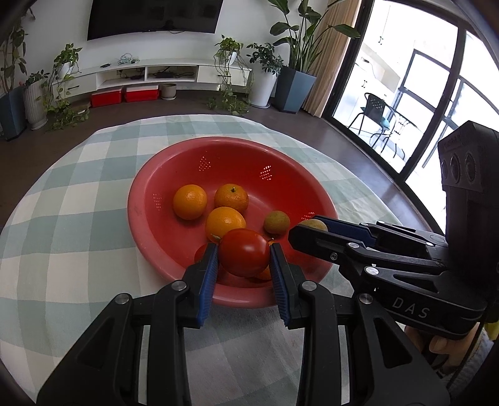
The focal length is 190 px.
Input: Suppose the lens is sharp at the distance of the small green-brown fruit seen at (277, 222). Is the large red tomato seen at (244, 252) blurry from being behind the focus or in front of the focus?
Output: in front of the focus
Input: Turned upside down by a half turn, would the image show the red perforated bowl seen at (147, 219) in its left half?
Output: no
